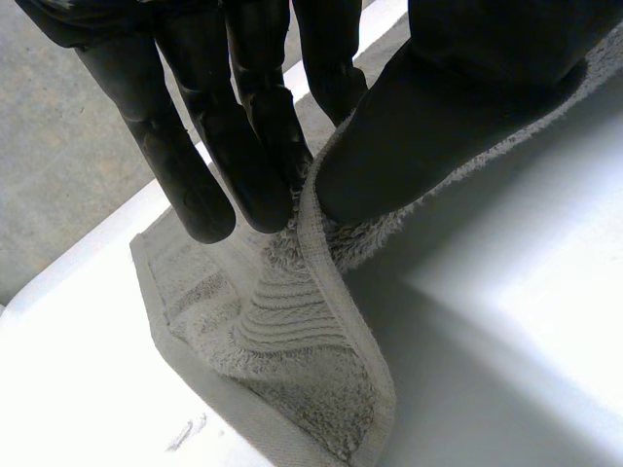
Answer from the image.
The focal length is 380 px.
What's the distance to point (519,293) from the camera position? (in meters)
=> About 0.161 meters.
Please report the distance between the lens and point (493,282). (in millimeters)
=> I'd say 170 millimeters.
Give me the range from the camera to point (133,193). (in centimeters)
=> It's about 67.4 centimeters away.
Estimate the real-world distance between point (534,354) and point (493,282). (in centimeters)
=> Just about 3.7 centimeters.
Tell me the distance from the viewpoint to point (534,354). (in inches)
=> Roughly 5.6 inches from the viewpoint.
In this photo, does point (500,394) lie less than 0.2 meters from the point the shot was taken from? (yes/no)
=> yes
